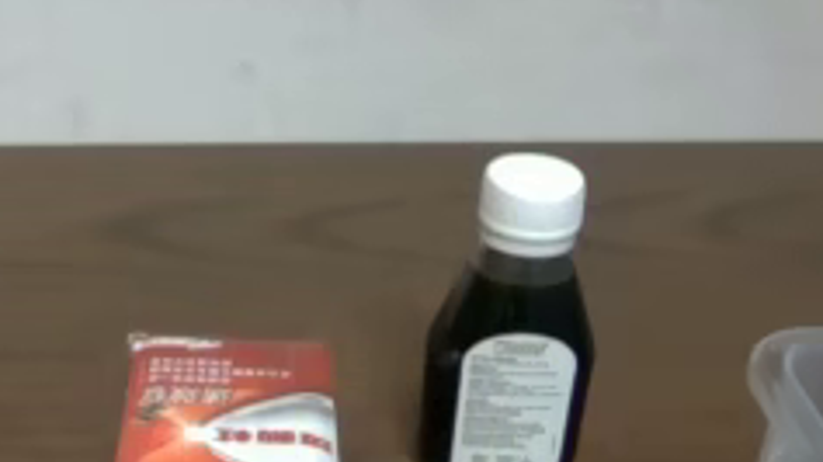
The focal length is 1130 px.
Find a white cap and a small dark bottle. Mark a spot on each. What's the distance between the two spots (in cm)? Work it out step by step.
White cap: at (529, 182), depth ≈ 32.7 cm
Small dark bottle: at (508, 338), depth ≈ 34.1 cm
Offset across the image ≈ 4.6 cm
Depth offset = 34.1 - 32.7 = 1.4 cm
Straight-line distance = √(offset across the image² + depth offset²) = √(4.6² + 1.4²) = 4.8 cm
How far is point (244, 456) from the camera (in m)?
0.339
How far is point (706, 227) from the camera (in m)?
0.552
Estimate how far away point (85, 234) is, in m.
0.522
